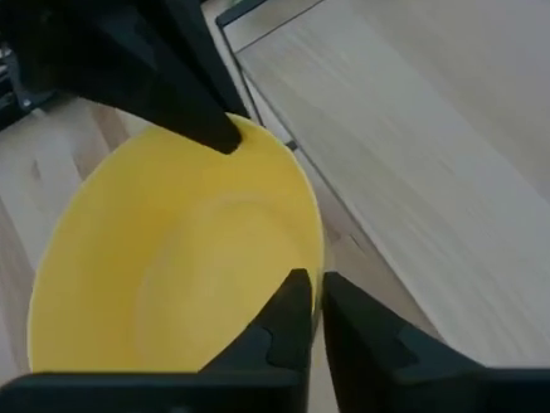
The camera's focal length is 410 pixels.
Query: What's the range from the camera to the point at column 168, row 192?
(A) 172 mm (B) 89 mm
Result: (A)
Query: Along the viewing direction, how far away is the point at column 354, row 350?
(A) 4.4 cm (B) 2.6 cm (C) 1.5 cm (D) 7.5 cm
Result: (D)
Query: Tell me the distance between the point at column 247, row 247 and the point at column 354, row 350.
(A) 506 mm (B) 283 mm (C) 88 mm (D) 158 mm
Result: (C)
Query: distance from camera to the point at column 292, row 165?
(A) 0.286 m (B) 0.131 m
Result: (B)
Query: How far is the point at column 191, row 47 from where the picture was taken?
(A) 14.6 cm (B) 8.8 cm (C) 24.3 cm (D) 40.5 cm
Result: (A)
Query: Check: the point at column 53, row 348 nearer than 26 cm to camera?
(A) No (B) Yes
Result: (B)
